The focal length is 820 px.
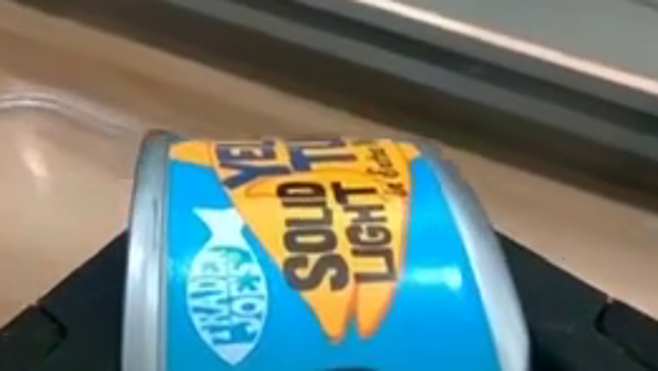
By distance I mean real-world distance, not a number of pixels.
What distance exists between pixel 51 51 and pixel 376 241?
15.3 cm

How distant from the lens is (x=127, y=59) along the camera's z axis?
20.9 cm

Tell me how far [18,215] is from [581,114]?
0.438 ft

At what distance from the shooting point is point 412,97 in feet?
0.67

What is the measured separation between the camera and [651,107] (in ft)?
0.66

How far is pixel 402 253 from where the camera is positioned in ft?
0.26

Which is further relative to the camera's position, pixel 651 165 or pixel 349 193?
pixel 651 165

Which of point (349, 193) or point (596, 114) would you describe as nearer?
point (349, 193)

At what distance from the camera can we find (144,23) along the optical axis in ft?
0.69

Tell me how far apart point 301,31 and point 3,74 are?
77 millimetres

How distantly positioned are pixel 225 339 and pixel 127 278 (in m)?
0.01

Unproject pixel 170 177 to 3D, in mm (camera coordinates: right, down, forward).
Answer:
(-17, -1, 88)

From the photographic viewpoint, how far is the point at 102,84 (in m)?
0.20

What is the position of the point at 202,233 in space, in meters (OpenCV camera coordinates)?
(-0.012, 0.005, 0.080)

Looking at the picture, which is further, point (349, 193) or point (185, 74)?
point (185, 74)

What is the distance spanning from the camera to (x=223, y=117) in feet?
0.67

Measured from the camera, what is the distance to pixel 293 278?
0.08 m
